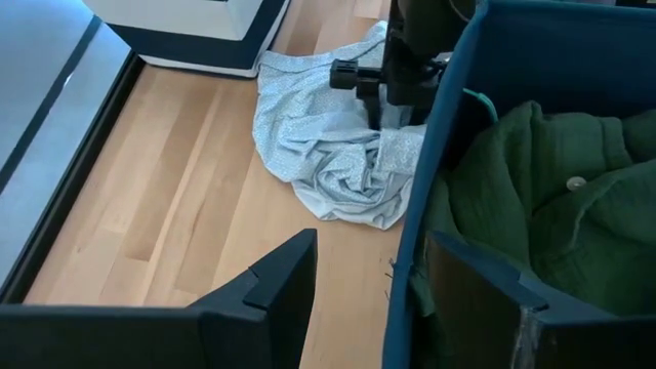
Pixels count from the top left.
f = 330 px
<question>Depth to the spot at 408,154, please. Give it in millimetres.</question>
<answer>410 millimeters</answer>
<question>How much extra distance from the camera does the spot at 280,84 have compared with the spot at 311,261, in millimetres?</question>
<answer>423 millimeters</answer>
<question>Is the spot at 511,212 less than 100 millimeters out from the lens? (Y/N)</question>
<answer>N</answer>
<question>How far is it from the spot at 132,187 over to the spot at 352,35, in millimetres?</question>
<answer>427 millimeters</answer>
